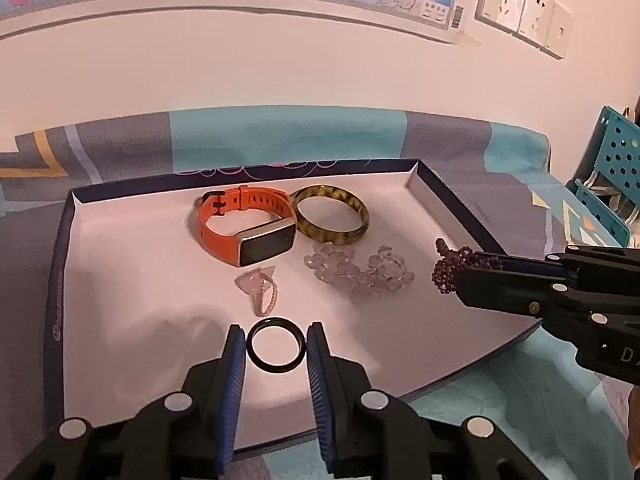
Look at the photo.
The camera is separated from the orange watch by 217 millimetres.
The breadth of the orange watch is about 63 millimetres.
